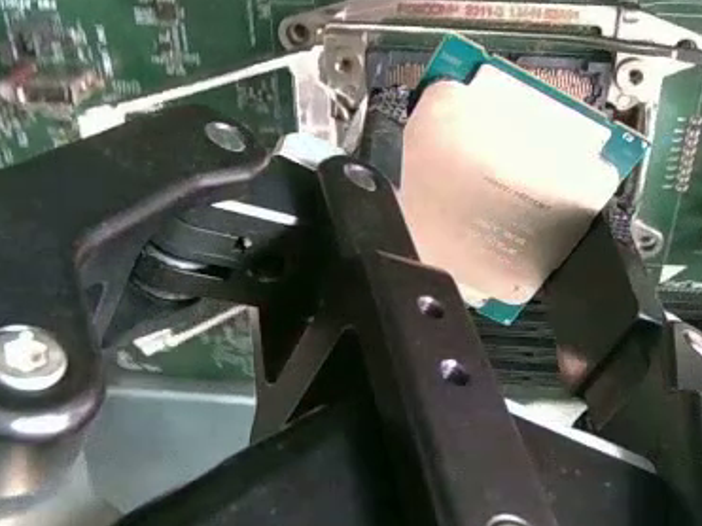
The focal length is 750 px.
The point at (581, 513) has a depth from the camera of 77 mm.
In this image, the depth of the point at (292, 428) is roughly 75 mm.
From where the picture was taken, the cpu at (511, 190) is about 143 mm away.
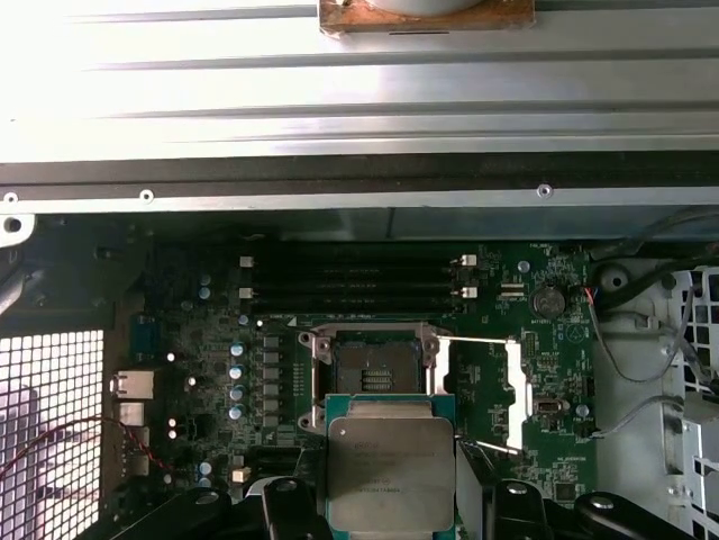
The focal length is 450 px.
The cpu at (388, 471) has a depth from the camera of 145 mm.
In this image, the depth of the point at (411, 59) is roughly 324 mm.
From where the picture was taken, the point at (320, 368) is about 293 mm away.
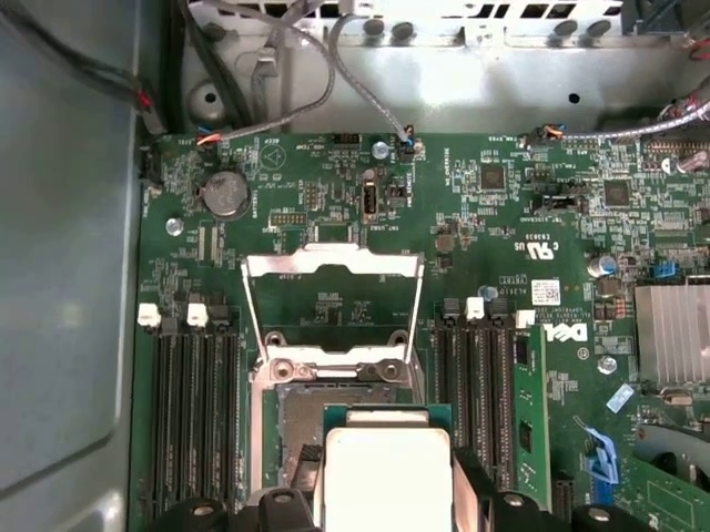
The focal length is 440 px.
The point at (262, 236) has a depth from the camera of 199 mm.
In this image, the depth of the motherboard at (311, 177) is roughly 203 mm.
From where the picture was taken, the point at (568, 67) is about 223 mm away.
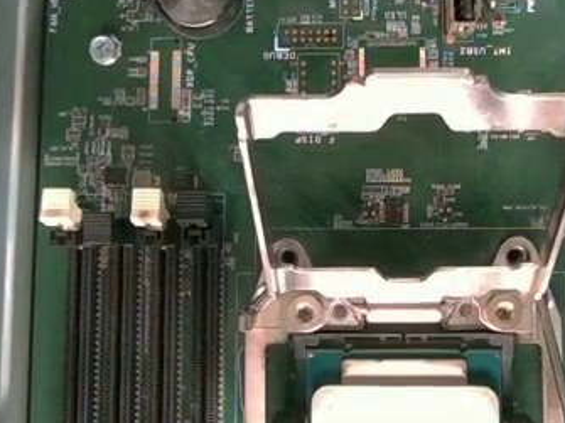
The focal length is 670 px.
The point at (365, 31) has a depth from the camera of 163 mm.
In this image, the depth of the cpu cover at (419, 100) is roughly 106 mm.
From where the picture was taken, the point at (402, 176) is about 162 mm away.
